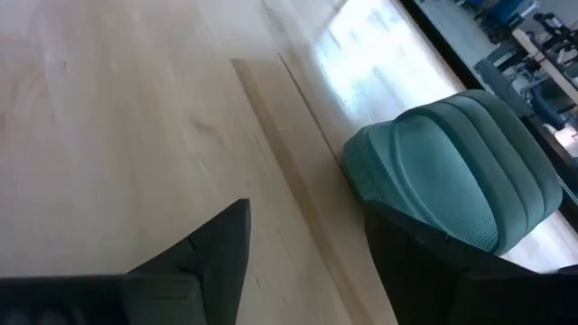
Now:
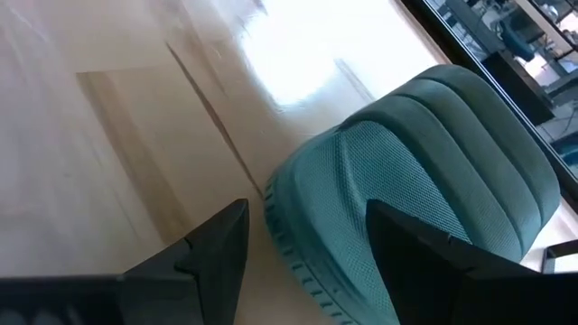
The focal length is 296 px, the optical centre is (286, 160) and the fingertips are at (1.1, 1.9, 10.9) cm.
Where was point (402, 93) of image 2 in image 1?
[445, 101]
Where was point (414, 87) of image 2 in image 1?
[454, 99]
